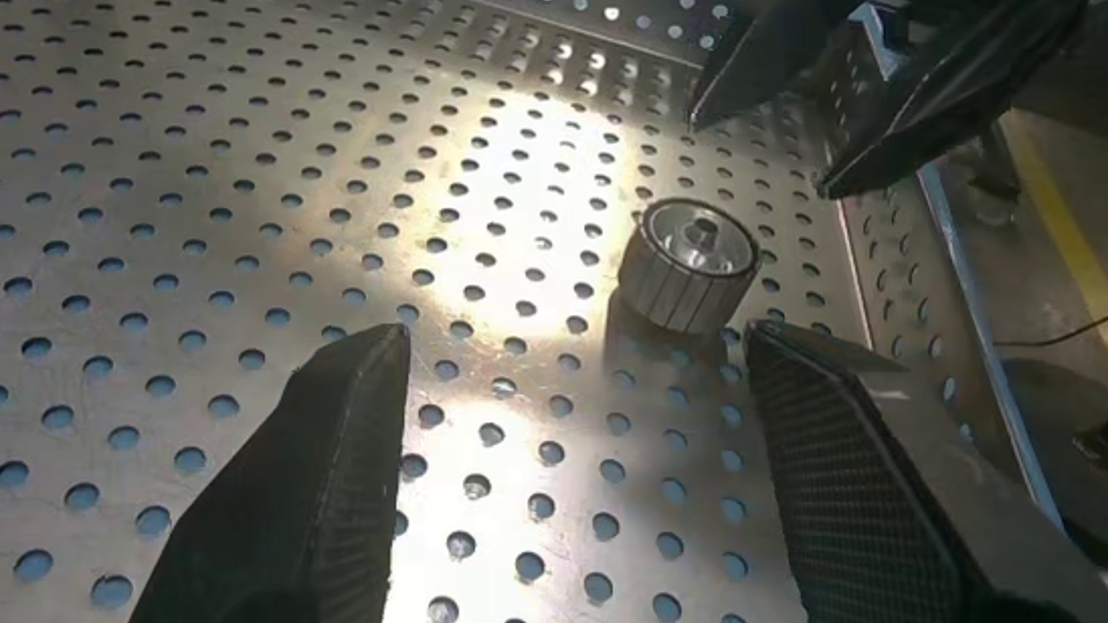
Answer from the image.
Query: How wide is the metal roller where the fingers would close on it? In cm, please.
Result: roughly 3.5 cm
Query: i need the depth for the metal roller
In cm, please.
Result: roughly 21.5 cm
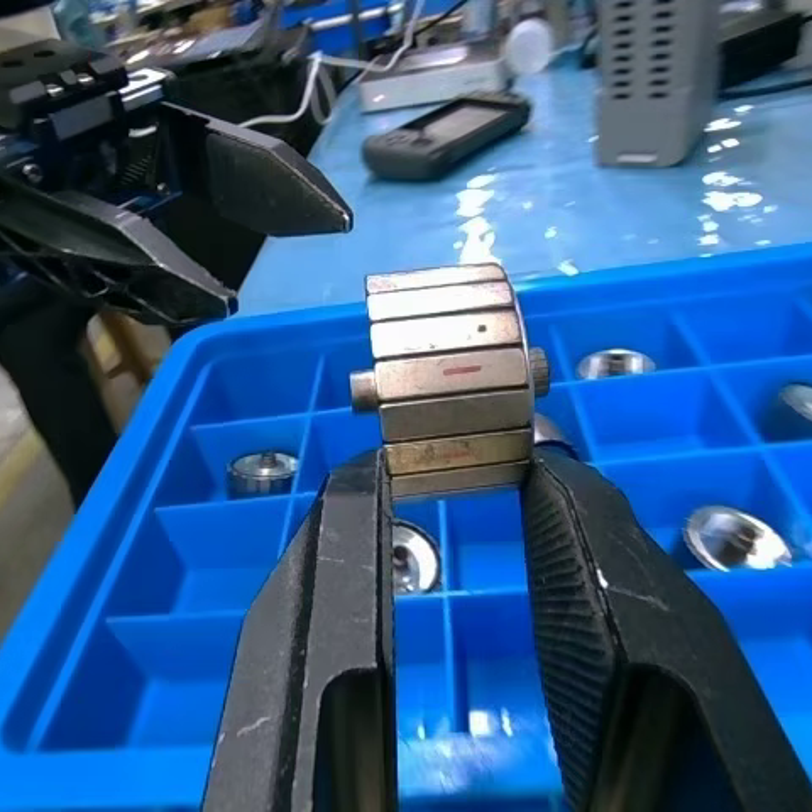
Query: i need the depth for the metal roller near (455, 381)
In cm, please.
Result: roughly 9.8 cm
